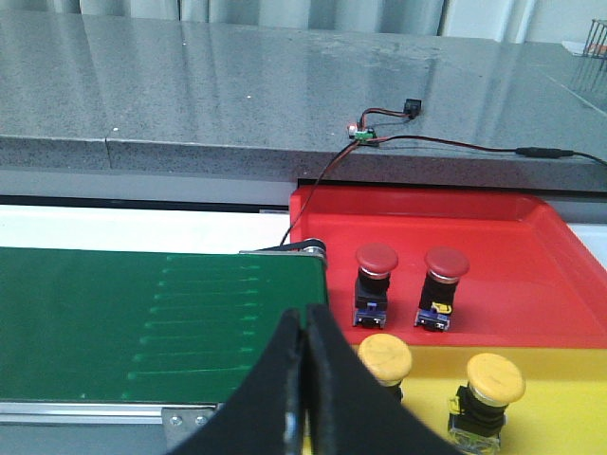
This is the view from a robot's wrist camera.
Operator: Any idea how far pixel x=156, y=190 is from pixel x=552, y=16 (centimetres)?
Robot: Roughly 98.4 centimetres in a straight line.
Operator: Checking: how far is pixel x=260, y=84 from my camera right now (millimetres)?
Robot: About 722 millimetres from the camera.
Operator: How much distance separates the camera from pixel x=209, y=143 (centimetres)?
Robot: The depth is 54.3 centimetres.
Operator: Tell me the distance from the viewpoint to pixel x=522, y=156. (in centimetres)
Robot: I'd say 56.0 centimetres.
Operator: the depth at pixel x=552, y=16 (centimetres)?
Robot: I'd say 106.5 centimetres.
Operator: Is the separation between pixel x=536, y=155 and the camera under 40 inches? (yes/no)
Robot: Yes.
